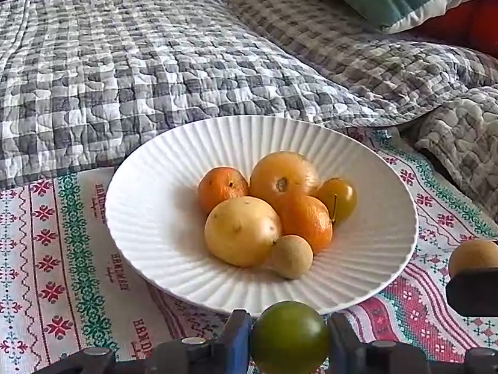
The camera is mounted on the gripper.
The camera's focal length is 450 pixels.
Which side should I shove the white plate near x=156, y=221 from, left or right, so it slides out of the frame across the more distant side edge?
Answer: left
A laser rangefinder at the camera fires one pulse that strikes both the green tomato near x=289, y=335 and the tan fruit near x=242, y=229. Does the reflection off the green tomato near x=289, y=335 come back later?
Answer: no
